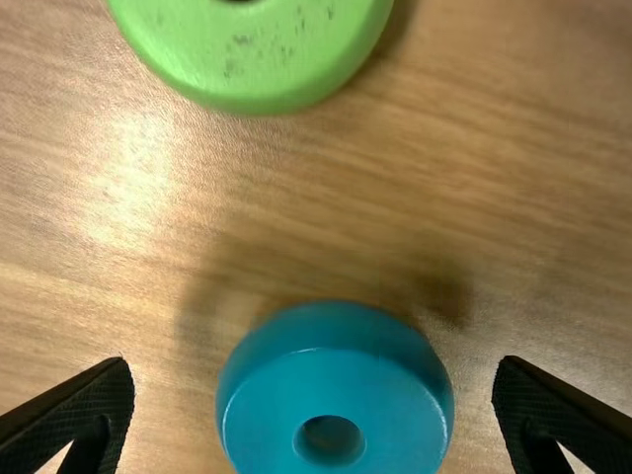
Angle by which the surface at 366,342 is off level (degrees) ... 71
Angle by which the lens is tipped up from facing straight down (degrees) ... 20
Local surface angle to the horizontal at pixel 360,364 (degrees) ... 2
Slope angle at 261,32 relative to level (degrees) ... 0
